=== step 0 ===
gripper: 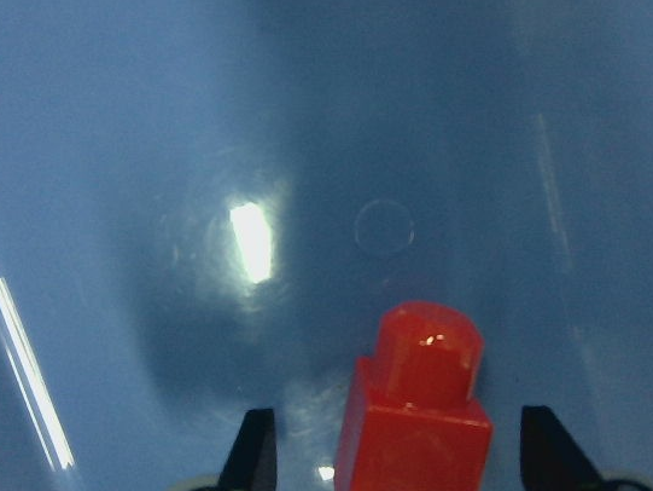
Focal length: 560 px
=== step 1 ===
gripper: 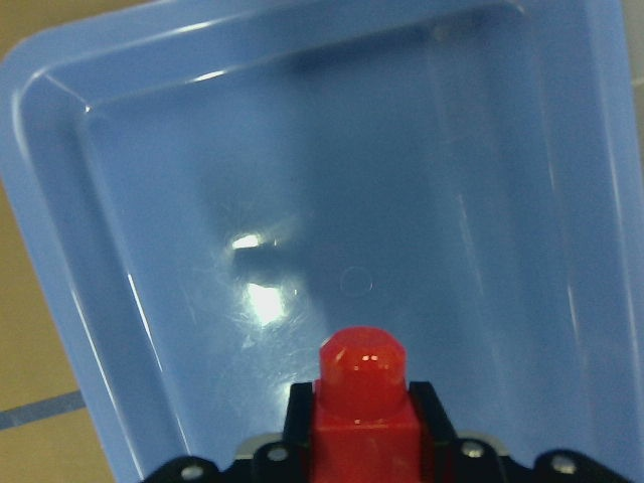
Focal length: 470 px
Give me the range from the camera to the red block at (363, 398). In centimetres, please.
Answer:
roughly 13.1 cm
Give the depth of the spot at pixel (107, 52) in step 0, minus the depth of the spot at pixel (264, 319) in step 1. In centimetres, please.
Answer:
-9.2 cm
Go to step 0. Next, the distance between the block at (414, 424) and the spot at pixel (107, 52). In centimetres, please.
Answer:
roughly 12.1 cm
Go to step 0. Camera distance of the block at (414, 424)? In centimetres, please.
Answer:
roughly 13.2 cm
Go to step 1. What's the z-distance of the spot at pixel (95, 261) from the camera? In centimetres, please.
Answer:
roughly 21.7 cm
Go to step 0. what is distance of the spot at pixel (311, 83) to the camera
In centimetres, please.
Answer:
roughly 14.8 cm
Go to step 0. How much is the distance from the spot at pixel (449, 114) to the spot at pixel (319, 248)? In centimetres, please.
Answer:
roughly 5.1 cm
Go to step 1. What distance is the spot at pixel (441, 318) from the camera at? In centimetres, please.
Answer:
roughly 24.1 cm
